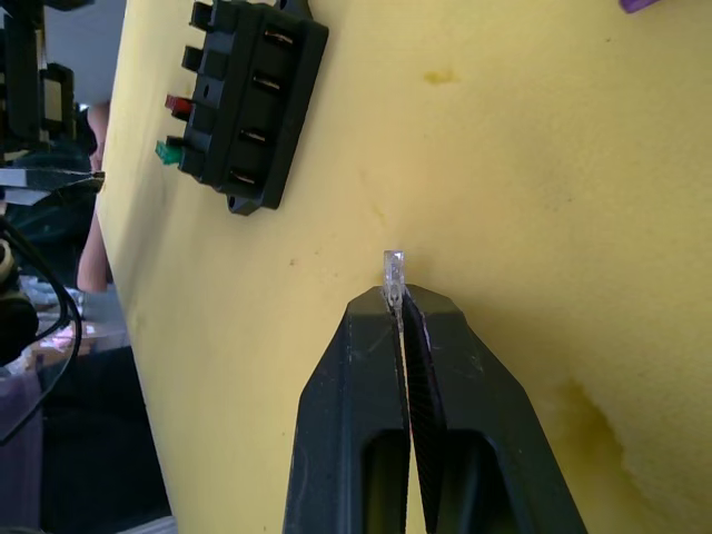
- Tell me the distance between the camera and the point at <33, 144>. Give it in mm. No need to be exact. Use a full sentence.
- In camera coordinates, the point at <33, 144> has a depth of 197 mm.
- What's the distance to the point at <460, 176> from the camera position in mm? No need to be exact. Use a full sentence.
- The camera sees the point at <460, 176> at a depth of 96 mm.
- The point at <597, 515> and the point at <678, 244>: distance in mm? No need to be exact. Use a full sentence.
- The distance of the point at <597, 515> from the point at <678, 244> is about 45 mm.
- What's the camera's distance to the point at <290, 80> in mm? No need to be exact. Use a full sentence.
- The distance between the lens and the point at <290, 80> is 150 mm.
- Does the point at <315, 130> or the point at <678, 244> sit farther from the camera? Use a full sentence.
- Comparing how far the point at <315, 130> and the point at <678, 244> are from the camera, the farther is the point at <315, 130>.
- Which of the point at <597, 515> and the point at <261, 121> is at the greater distance from the camera? Use a full sentence.
- Comparing how far the point at <597, 515> and the point at <261, 121> are from the camera, the farther is the point at <261, 121>.
- Distance from the point at <460, 176> to the point at <261, 121> in mm? No need to be exact. Use a full sentence.
- A straight line from the point at <261, 121> to the point at <460, 176> would be 84 mm long.
- How far is the point at <33, 144> away from the point at <290, 80> in mm? No need to be exact. Use a full sentence.
- In the real scene, the point at <33, 144> and the point at <290, 80> are separated by 135 mm, point to point.
